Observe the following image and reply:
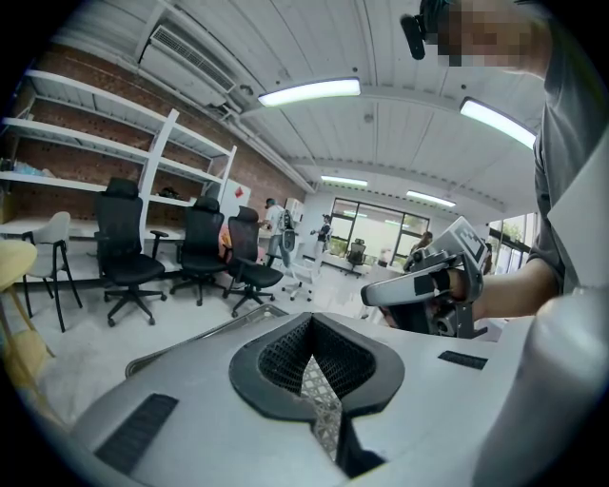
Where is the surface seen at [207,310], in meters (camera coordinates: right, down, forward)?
(-1.049, 0.696, 1.241)

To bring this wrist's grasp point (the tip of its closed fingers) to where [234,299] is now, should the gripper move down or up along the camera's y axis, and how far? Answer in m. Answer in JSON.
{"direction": "down", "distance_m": 0.637}

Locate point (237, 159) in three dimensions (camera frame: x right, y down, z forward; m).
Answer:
(-1.435, -1.683, 2.480)

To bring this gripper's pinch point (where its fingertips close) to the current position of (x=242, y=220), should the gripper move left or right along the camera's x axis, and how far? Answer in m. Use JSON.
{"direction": "left", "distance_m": 0.788}

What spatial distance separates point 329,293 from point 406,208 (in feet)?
12.900

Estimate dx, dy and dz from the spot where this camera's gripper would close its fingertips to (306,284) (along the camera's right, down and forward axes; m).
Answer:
(-0.059, 0.800, 2.798)

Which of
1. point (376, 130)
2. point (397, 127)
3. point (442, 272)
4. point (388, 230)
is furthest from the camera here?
point (388, 230)

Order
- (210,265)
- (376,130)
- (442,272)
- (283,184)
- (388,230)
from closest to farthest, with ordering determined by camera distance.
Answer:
(442,272) → (210,265) → (376,130) → (283,184) → (388,230)

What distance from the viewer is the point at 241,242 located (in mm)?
1561

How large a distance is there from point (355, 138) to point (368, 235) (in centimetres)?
346.6

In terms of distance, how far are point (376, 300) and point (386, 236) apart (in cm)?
533.4

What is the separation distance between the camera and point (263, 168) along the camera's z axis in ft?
10.440

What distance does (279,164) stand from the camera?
10.950 feet

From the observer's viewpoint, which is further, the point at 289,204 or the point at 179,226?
the point at 289,204

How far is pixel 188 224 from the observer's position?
1.425 metres

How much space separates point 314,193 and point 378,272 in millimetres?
4089

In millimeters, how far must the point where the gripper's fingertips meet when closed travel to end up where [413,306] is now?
115

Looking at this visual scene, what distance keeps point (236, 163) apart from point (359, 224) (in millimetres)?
4266

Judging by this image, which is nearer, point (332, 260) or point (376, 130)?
point (376, 130)

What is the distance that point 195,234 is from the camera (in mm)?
1493

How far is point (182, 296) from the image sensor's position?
1.245m

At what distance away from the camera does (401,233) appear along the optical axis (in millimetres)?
4566

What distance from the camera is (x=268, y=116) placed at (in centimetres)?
205.8

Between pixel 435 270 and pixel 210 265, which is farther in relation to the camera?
pixel 210 265

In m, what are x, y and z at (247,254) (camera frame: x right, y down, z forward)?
(-0.735, 0.132, 1.652)

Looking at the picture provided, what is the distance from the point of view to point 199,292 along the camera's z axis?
1341mm

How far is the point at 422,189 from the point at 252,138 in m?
4.197
